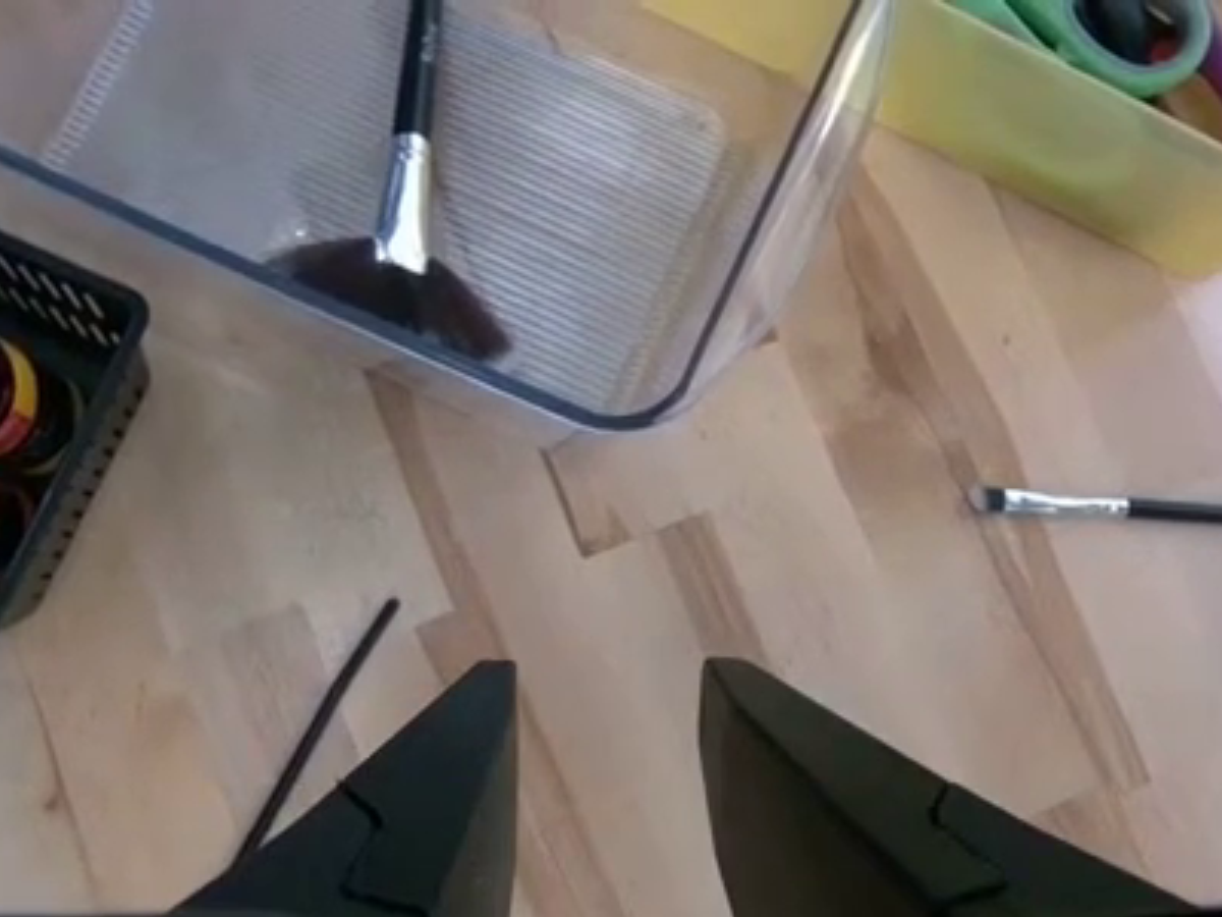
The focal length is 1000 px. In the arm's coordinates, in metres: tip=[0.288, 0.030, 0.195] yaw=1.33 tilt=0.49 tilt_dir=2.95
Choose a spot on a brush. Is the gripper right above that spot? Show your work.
Brush: at (380, 273)
Spot straight below the gripper: (591, 689)
Offset right in the image ≈ -0.068 m
Offset up in the image ≈ 0.136 m
Image right, in the arm's axes = (cos(yaw), sin(yaw)) = (cos(1.33), sin(1.33)) = (0.238, 0.971)
Image up, in the arm's axes = (-sin(yaw), cos(yaw)) = (-0.971, 0.238)
Move = offset right × image right + offset up × image up = -0.068 × (0.238, 0.971) + 0.136 × (-0.971, 0.238) = (-0.148, -0.034) m
Target = tip + move = (0.288, 0.030) + (-0.148, -0.034) = (0.140, -0.004) m
Distance to move = √((-0.148)² + (-0.034)²) = 0.152 m
Lined up (within 0.02 m)? 0.152 ≥ 0.02, so no
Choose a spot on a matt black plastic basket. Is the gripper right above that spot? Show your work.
Matt black plastic basket: at (62, 310)
Spot straight below the gripper: (591, 689)
Offset right in the image ≈ -0.155 m
Offset up in the image ≈ 0.110 m
Image right, in the arm's axes = (cos(yaw), sin(yaw)) = (cos(1.33), sin(1.33)) = (0.238, 0.971)
Image up, in the arm's axes = (-sin(yaw), cos(yaw)) = (-0.971, 0.238)
Move = offset right × image right + offset up × image up = -0.155 × (0.238, 0.971) + 0.110 × (-0.971, 0.238) = (-0.144, -0.124) m
Target = tip + move = (0.288, 0.030) + (-0.144, -0.124) = (0.144, -0.094) m
Distance to move = √((-0.144)² + (-0.124)²) = 0.190 m
Lined up (within 0.02 m)? 0.190 ≥ 0.02, so no
